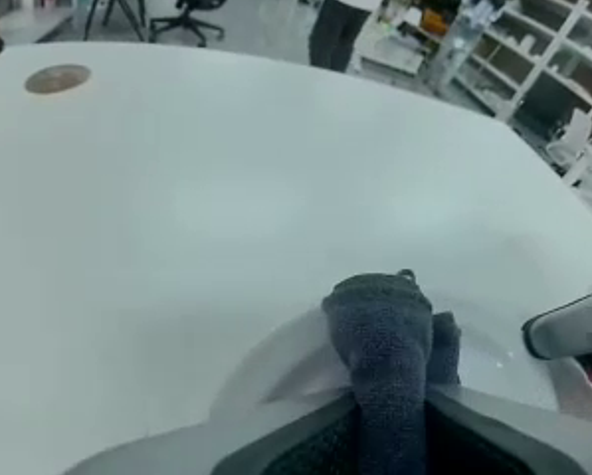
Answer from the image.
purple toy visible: no
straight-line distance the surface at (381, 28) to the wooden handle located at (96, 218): not in the image
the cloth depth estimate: 7.5 centimetres
